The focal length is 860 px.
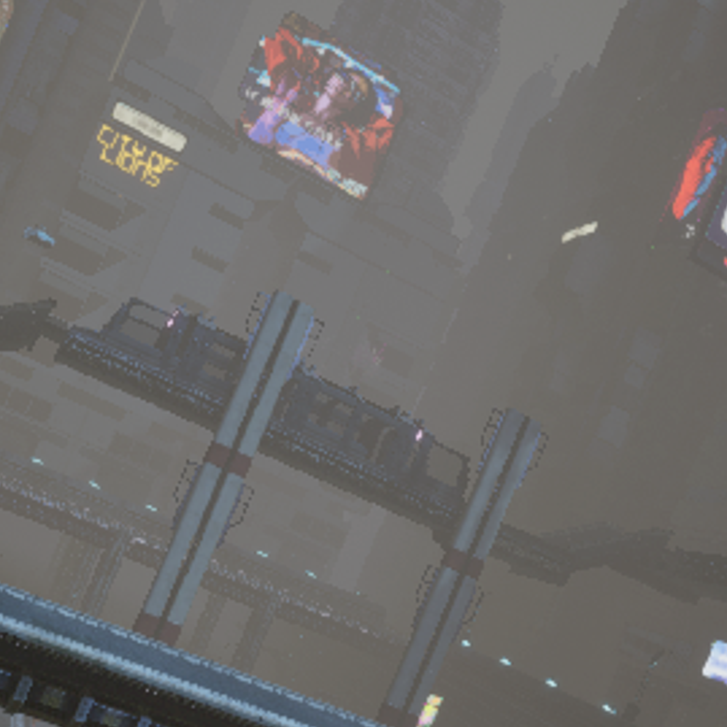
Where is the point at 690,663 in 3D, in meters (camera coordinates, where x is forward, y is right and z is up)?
(66.84, 24.45, -23.29)

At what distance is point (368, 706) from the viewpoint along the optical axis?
73.3 meters

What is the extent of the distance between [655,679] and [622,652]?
4768 mm

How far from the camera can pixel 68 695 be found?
16486 millimetres

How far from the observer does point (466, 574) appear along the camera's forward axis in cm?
4610

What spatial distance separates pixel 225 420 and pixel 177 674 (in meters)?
24.2

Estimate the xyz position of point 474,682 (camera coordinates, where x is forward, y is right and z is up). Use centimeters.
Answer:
(6300, 811, -2404)

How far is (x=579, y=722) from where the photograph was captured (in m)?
52.6

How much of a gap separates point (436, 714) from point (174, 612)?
31.6m

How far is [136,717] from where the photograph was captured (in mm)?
16982

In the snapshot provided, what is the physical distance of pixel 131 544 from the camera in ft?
217

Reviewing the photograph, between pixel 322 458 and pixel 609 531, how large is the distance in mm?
22173

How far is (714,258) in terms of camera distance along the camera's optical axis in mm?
69210

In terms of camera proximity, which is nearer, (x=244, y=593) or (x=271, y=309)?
(x=271, y=309)

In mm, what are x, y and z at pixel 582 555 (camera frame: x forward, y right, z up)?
(50934, 12296, -11462)

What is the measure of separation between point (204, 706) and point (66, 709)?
132 inches

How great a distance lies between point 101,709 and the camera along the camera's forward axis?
54.8 ft

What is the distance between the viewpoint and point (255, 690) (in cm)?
2041

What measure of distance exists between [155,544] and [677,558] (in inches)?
1447
